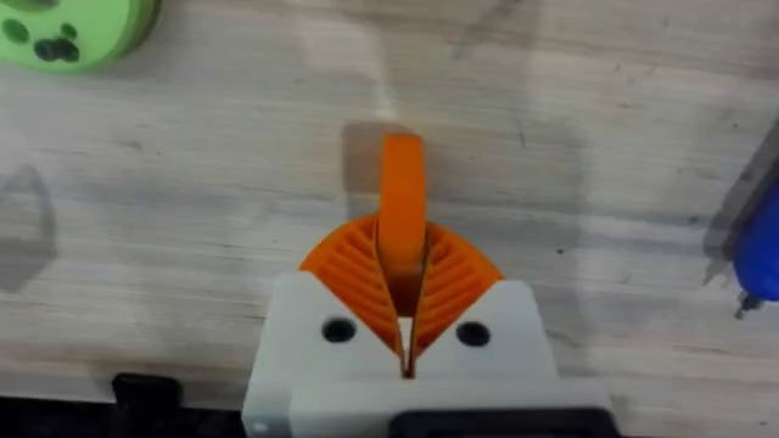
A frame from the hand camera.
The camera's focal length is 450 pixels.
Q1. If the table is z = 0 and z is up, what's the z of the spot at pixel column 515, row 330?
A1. The spot at pixel column 515, row 330 is 14.6 cm above the table.

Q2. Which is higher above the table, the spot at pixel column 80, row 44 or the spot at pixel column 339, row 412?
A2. The one that's higher is the spot at pixel column 339, row 412.

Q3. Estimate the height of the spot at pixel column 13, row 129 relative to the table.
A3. Relative to the table, the height of the spot at pixel column 13, row 129 is 0.0 cm.

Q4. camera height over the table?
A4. The camera is 21.9 cm above the table.

